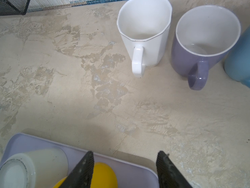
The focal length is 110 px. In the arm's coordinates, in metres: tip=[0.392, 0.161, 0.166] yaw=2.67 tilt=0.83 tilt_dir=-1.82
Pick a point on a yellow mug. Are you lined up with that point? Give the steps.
Yellow mug: at (103, 178)
Spot straight below the gripper: (141, 146)
Gap right in the image ≈ -0.060 m
Gap up in the image ≈ -0.044 m
Image right, in the arm's axes = (cos(yaw), sin(yaw)) = (cos(2.67), sin(2.67)) = (-0.891, 0.454)
Image up, in the arm's axes = (-sin(yaw), cos(yaw)) = (-0.454, -0.891)
Move = gap right × image right + gap up × image up = -0.060 × (-0.891, 0.454) + (-0.044) × (-0.454, -0.891) = (0.073, 0.012) m
Goal = tip + move = (0.392, 0.161) + (0.073, 0.012) = (0.465, 0.173) m
Distance to move = √(0.073² + 0.012²) = 0.074 m
Lined up (within 0.02 m)? 0.074 ≥ 0.02, so no
